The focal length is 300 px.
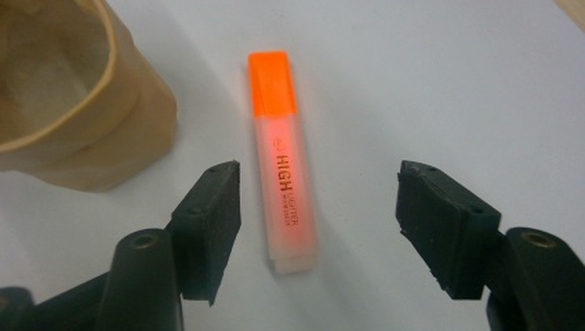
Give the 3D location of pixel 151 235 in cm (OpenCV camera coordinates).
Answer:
(-3.1, 1.6, 6.7)

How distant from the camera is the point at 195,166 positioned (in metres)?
0.16

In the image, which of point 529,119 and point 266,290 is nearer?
point 266,290

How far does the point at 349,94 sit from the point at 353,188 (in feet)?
0.19

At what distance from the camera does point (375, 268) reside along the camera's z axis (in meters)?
0.16

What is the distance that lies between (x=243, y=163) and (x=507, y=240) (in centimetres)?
12.7

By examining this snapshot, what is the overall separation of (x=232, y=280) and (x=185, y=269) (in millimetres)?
92

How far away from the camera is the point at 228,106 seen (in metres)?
0.17

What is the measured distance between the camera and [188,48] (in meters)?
0.18

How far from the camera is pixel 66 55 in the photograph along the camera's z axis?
0.16m

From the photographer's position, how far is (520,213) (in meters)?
0.18

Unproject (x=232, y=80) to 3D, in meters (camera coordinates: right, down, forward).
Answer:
(-0.035, -0.050, 0.177)

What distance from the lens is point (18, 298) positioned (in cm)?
5.2

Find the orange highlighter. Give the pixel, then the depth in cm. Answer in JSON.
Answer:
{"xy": [286, 167], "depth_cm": 15.4}

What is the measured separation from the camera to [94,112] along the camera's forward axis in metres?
0.09

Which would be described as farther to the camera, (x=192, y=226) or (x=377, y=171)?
(x=377, y=171)

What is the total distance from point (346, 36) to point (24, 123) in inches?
7.23

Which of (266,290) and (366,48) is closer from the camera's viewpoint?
(266,290)
